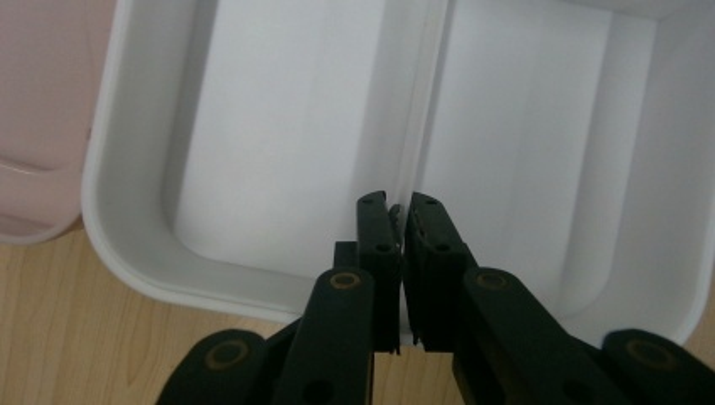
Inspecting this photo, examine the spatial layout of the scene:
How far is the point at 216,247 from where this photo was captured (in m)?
0.180

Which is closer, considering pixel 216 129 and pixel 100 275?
pixel 216 129

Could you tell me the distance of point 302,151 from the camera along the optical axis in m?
0.197

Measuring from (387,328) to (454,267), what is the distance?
20mm

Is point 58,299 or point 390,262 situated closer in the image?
point 390,262

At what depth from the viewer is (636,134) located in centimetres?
19.7

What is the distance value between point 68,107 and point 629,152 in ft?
1.033

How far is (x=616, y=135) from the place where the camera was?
0.197 m

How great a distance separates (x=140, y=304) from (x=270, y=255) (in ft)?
0.373

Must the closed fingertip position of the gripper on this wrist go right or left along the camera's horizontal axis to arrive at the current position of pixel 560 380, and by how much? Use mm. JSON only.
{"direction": "right", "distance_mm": 17}

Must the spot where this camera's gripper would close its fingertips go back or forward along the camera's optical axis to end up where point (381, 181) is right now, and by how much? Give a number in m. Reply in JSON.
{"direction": "forward", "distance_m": 0.075}

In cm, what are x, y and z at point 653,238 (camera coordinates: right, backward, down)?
(14.4, -17.7, 1.7)

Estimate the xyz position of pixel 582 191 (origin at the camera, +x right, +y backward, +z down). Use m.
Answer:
(0.118, -0.192, -0.006)

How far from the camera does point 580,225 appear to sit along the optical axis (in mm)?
189

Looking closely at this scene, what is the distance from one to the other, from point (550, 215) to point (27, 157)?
283 mm

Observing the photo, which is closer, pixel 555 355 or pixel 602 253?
pixel 555 355

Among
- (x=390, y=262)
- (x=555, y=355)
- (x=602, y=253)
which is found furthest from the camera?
(x=602, y=253)

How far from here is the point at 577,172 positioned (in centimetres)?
19.3

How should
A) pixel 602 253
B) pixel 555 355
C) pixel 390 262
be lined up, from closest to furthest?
pixel 555 355, pixel 390 262, pixel 602 253

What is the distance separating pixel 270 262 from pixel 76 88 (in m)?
0.157

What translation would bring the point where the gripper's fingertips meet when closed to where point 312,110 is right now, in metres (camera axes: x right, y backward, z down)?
(-0.034, -0.086, -0.058)

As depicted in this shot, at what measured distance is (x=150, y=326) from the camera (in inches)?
9.04

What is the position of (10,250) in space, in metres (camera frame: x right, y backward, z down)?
(-0.222, -0.233, 0.031)

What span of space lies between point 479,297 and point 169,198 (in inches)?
6.58

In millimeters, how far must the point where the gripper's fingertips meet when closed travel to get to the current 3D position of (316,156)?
94

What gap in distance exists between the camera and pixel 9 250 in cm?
23.3

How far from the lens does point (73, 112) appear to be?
0.684 ft
